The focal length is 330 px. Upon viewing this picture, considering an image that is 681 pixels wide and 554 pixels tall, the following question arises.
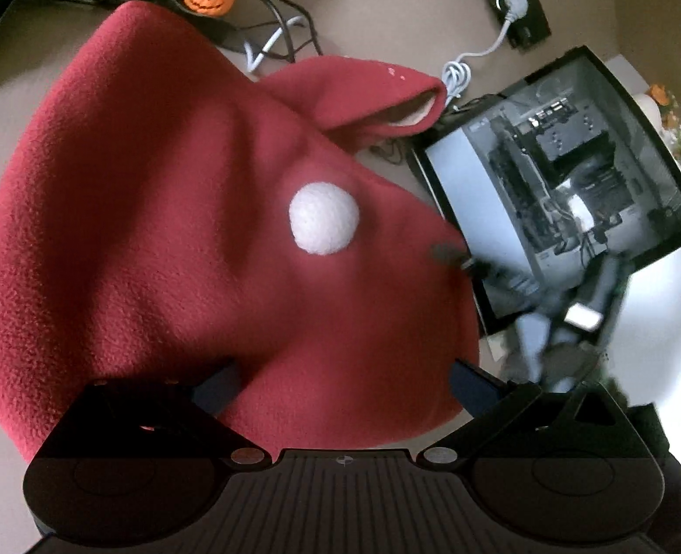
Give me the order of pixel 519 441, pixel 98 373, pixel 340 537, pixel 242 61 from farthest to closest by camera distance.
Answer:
pixel 242 61
pixel 98 373
pixel 519 441
pixel 340 537

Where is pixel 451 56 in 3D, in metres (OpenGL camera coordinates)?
(0.176, 0.356, -0.418)

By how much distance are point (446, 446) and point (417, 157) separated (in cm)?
56.8

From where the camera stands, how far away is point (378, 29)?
35.3 cm

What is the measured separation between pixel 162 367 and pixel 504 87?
2.219 ft

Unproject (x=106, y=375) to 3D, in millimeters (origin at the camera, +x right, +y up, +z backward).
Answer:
(-81, -33, -87)

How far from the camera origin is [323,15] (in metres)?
0.317

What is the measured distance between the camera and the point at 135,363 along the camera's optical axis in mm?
96

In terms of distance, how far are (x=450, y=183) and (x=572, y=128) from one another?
23.9 cm

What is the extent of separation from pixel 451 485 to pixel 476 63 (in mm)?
596

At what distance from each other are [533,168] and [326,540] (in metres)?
0.557

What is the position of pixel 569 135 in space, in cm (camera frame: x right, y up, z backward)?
(36.2, 22.6, -38.7)

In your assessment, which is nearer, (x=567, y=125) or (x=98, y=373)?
(x=98, y=373)

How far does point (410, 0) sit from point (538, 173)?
329 mm

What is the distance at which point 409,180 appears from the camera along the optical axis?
0.530 metres

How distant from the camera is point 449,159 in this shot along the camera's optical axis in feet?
1.711

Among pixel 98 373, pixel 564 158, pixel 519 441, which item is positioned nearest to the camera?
pixel 519 441

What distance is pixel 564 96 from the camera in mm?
381

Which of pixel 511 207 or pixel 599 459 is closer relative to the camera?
pixel 599 459

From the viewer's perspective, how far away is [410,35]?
372mm

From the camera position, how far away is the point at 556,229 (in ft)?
1.375

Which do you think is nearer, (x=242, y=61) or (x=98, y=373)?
(x=98, y=373)

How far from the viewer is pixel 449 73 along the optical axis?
0.447 meters
